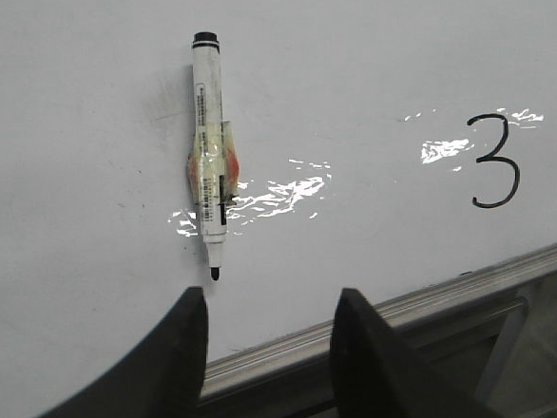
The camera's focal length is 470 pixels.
1. Pixel column 165, row 373 or pixel column 145, row 78, which one's closer? Use a full sentence.
For pixel column 145, row 78 versus pixel column 165, row 373, closer to the camera is pixel column 165, row 373.
2. Next: depth of pixel column 556, row 239 minus depth of pixel column 172, row 121. Use centimetres. Use a full sentence.
The extra depth of pixel column 556, row 239 over pixel column 172, row 121 is 7.2 cm.
3. How do pixel column 147, row 408 and pixel column 140, row 332 compare, which is closer to the camera? Use a full sentence.
Comparing pixel column 147, row 408 with pixel column 140, row 332, the nearer to the camera is pixel column 147, row 408.
4. the depth at pixel column 95, row 12, in centimetres? Use a full sentence.
In this image, the depth of pixel column 95, row 12 is roughly 26.0 cm.
5. Quick check: how far is pixel column 147, row 408 from pixel column 145, row 78, in centimetres? Use a full sentence.
In the real scene, pixel column 147, row 408 and pixel column 145, row 78 are separated by 23.3 cm, point to point.
